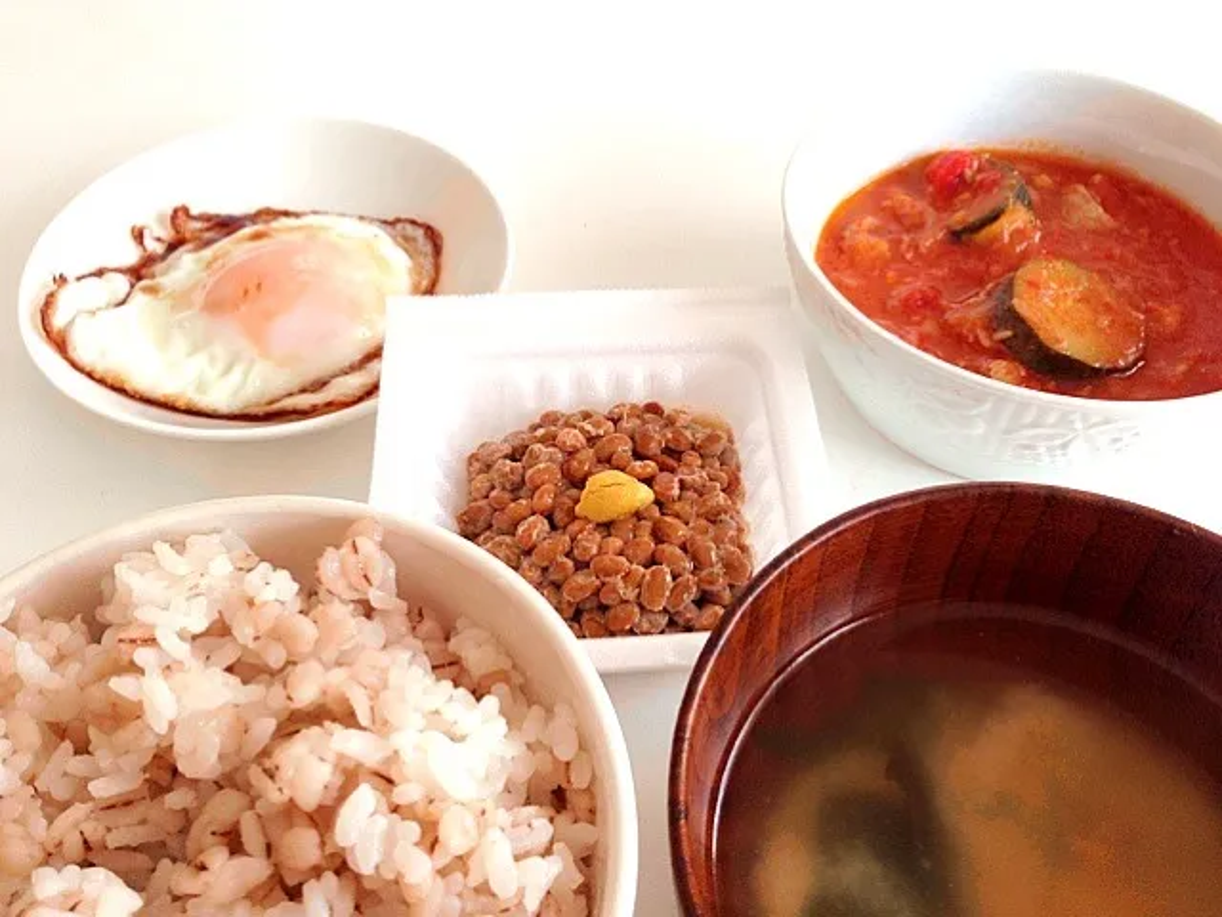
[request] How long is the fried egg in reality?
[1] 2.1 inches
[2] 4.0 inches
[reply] 2
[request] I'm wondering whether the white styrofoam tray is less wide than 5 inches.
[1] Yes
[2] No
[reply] 1
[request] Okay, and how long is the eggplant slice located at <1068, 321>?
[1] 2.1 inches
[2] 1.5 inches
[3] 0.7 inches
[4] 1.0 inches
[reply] 2
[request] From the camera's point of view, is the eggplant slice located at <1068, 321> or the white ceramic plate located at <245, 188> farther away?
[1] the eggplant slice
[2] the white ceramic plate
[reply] 2
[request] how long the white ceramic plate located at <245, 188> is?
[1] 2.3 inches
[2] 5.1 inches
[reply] 2
